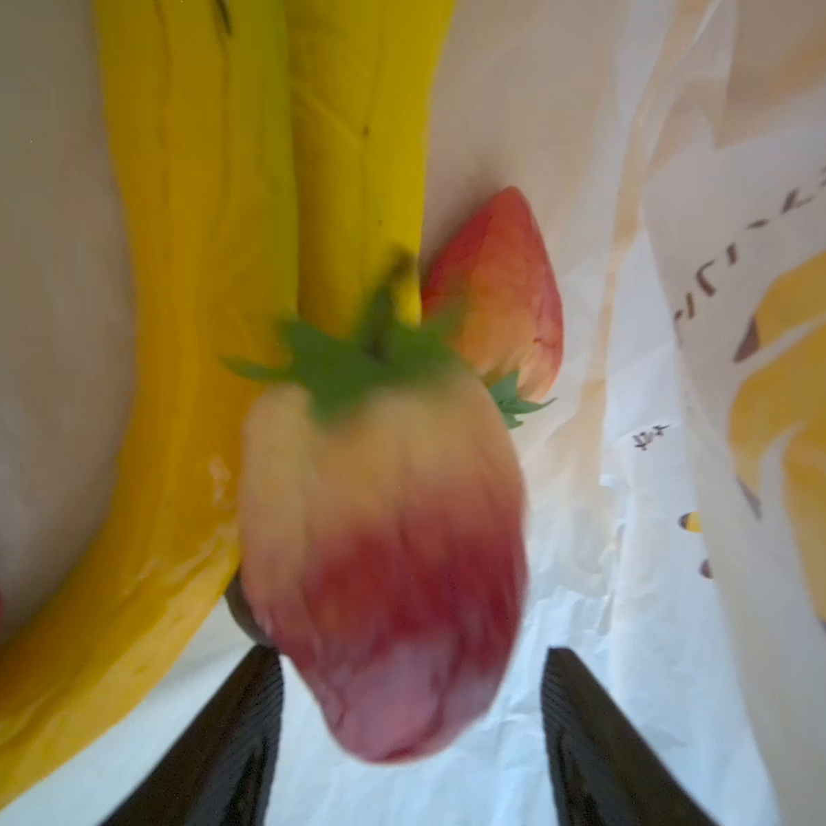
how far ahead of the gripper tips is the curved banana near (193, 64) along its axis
Looks like 0.8 in.
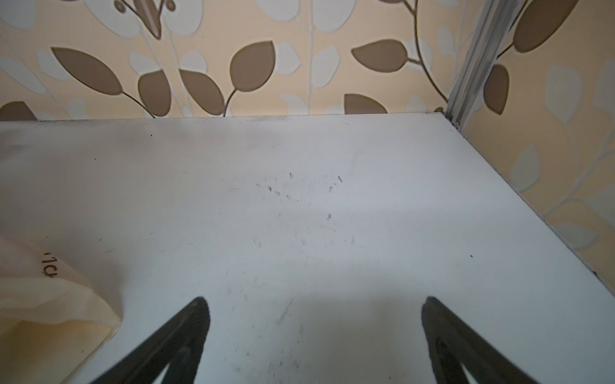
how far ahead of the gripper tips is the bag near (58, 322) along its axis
Looks like 1.5 in.
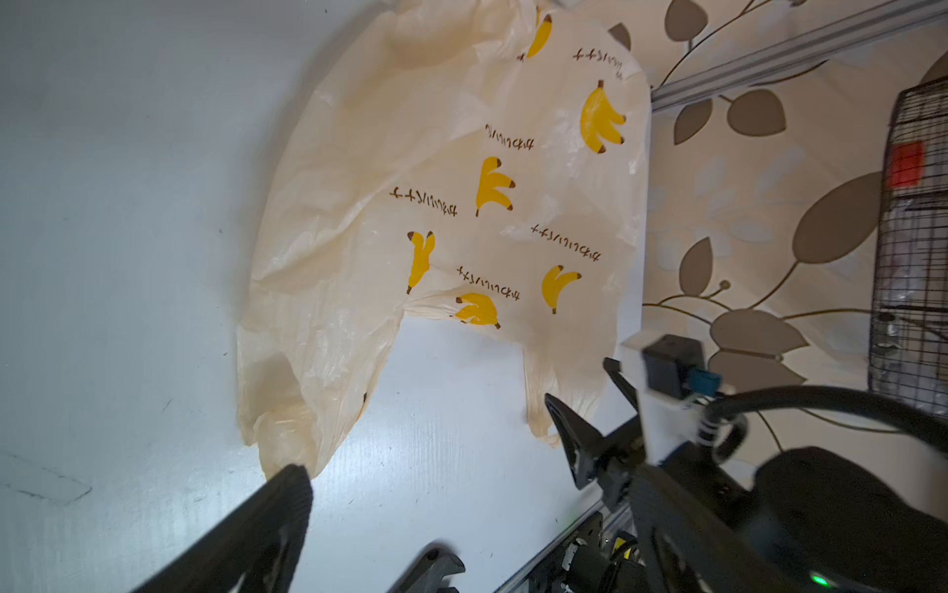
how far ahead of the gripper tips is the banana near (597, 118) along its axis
Looks like 12.6 in.
